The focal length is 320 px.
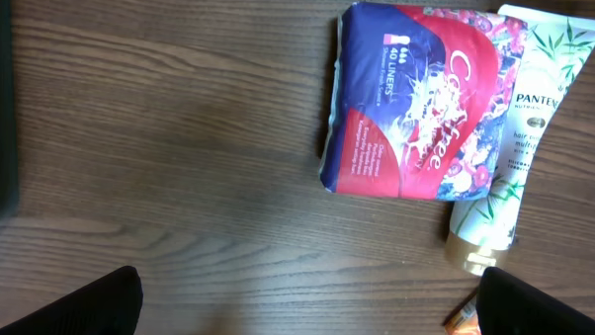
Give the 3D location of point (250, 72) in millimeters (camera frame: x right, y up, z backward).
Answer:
(-38, 77, -264)

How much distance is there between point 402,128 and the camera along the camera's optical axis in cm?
21.9

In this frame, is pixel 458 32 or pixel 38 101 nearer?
pixel 458 32

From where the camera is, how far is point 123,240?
0.298 meters

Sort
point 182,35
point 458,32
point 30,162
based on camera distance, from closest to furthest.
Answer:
point 458,32 → point 182,35 → point 30,162

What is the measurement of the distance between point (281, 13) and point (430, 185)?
0.175 meters

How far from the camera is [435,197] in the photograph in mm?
236

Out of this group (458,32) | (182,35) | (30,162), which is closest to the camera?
(458,32)

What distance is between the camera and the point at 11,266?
11.90 inches

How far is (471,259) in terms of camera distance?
258 millimetres

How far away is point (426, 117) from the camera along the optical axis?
0.216 m

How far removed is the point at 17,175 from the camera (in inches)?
10.99

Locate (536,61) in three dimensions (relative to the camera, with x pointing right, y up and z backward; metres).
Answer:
(0.174, 0.077, -0.230)

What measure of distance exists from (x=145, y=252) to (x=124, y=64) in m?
0.168

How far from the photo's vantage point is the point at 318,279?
1.027 feet

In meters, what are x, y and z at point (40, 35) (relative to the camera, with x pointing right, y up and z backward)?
(-0.202, 0.104, -0.254)

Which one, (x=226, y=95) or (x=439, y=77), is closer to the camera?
(x=439, y=77)

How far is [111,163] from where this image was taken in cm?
28.0

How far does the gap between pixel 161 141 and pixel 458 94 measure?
0.234 m

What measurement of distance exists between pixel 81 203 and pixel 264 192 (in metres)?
0.164

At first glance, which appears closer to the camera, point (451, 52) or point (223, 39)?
point (451, 52)

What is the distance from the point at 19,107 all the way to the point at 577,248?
20.77 inches

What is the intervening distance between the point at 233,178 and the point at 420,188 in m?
0.156
